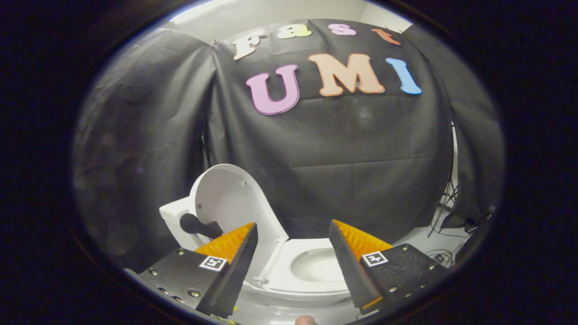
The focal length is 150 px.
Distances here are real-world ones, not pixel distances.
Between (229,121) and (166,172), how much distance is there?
503 millimetres

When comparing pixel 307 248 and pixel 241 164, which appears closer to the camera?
pixel 307 248

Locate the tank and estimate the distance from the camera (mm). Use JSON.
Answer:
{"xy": [174, 216], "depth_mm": 226}

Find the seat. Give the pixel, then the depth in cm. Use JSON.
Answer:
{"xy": [282, 271], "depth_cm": 37.4}

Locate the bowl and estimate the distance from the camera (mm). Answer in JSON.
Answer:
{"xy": [318, 266], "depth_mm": 437}

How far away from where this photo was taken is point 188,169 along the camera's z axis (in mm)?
589

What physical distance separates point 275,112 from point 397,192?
0.837m

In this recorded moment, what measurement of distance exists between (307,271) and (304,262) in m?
0.047

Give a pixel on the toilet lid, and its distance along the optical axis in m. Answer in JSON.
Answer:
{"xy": [230, 198], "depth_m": 0.413}

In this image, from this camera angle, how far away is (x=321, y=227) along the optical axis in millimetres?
811

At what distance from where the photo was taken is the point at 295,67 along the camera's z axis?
65.6 centimetres

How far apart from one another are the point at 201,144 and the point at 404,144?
3.624ft

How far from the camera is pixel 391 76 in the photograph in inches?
20.99

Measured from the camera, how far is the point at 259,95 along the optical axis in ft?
2.495

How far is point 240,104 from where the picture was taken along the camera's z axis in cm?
78.9

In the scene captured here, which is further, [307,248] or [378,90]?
[378,90]

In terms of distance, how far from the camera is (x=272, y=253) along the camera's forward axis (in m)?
0.461

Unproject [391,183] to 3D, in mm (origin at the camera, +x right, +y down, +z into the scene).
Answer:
(519, 91, 657)

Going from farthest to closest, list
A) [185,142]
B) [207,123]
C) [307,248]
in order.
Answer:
[207,123] > [185,142] > [307,248]

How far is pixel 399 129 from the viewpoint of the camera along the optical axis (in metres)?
0.601

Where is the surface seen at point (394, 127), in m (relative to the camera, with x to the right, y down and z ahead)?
(0.523, -0.245, 0.608)
